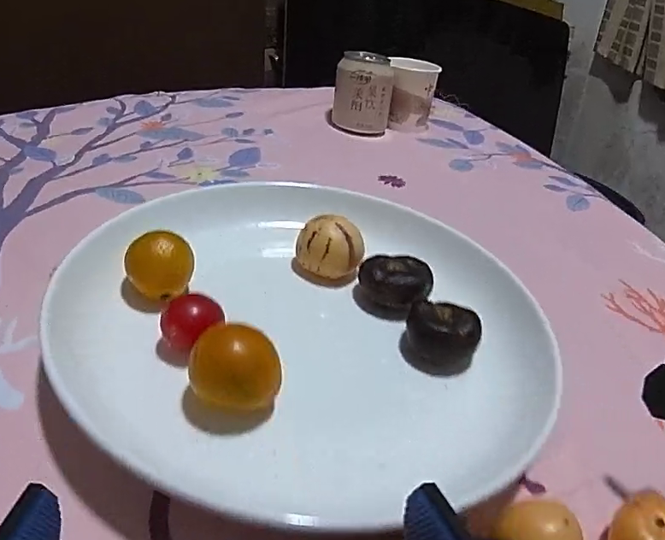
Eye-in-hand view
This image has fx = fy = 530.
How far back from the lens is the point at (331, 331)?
That's 28 cm.
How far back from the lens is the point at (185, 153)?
That's 48 cm.
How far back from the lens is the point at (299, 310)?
That's 29 cm.
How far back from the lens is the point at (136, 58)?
That's 120 cm.
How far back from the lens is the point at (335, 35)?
That's 130 cm.
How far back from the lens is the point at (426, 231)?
That's 35 cm.
